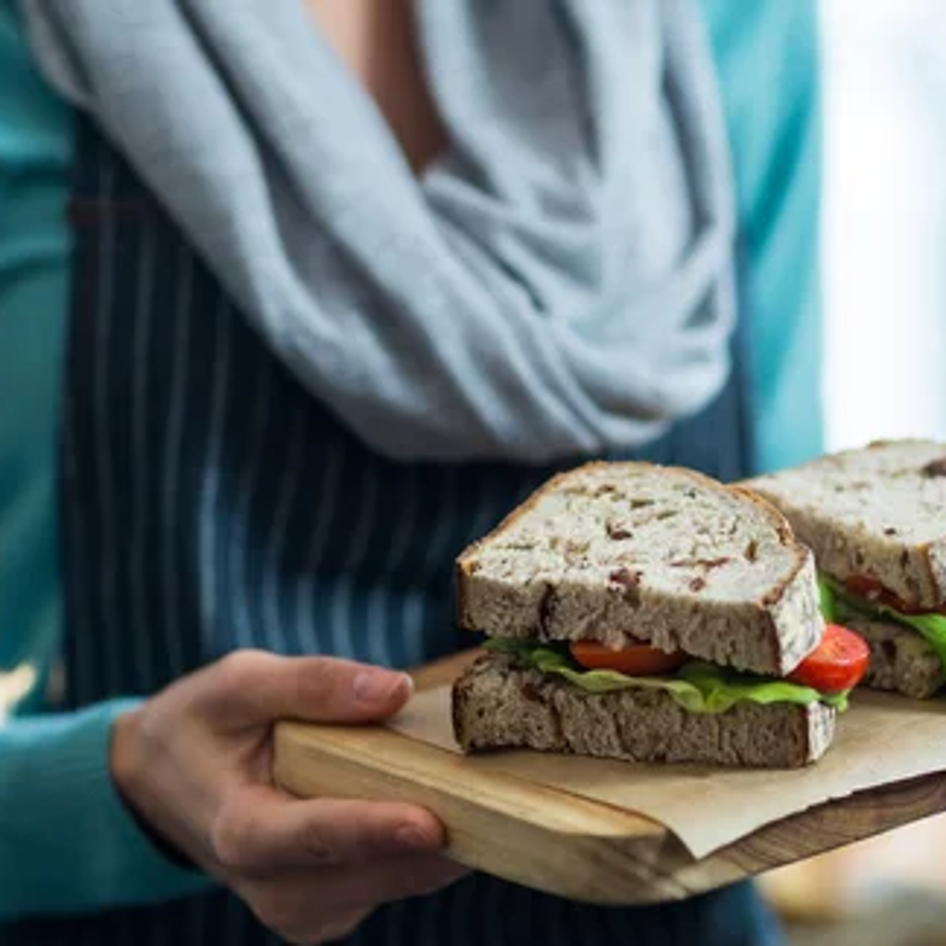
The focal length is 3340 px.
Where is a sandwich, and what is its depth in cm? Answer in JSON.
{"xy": [649, 626], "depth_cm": 102.3}
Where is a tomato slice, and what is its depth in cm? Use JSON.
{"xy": [626, 658], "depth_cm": 102.6}
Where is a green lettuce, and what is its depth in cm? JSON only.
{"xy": [675, 684], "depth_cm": 100.7}
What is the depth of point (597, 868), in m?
0.947
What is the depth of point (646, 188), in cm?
121.7
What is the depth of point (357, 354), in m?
1.136
